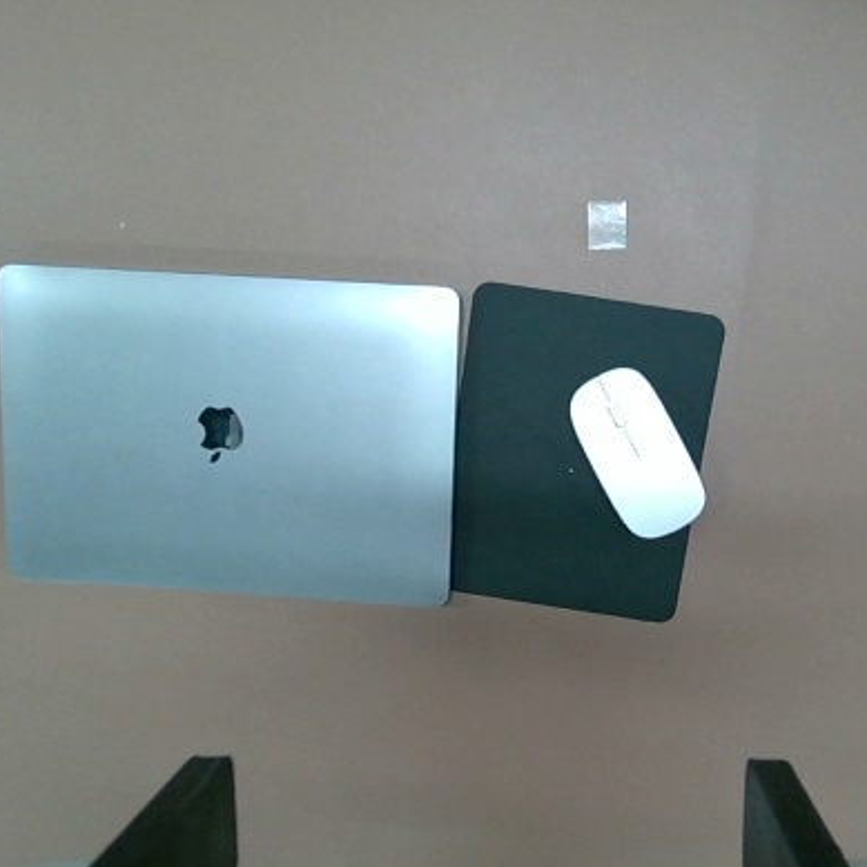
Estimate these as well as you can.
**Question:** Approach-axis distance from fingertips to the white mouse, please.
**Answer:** 383 millimeters.

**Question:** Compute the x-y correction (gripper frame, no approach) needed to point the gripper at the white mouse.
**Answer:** 63 millimeters to the right, then 36 millimeters up.

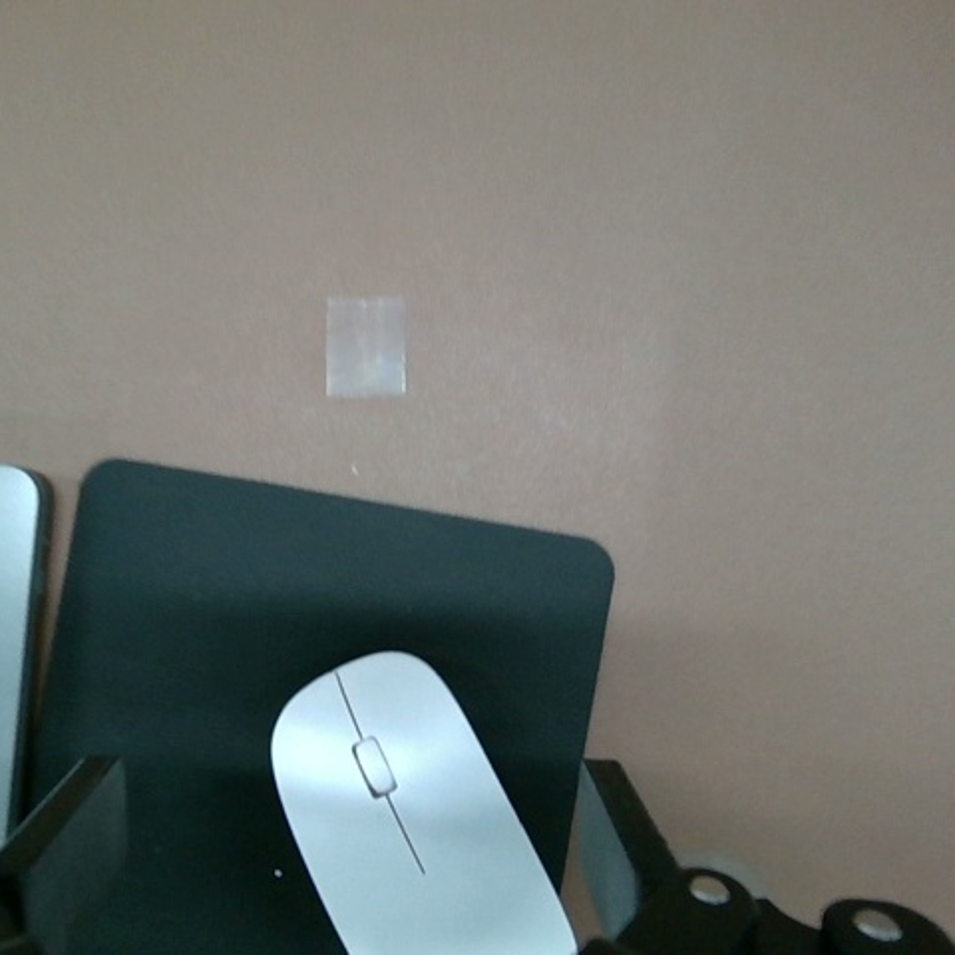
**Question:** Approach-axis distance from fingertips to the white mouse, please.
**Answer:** 40 millimeters.

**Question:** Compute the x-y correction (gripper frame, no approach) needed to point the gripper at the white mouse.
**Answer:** 14 millimeters to the right, then 39 millimeters down.

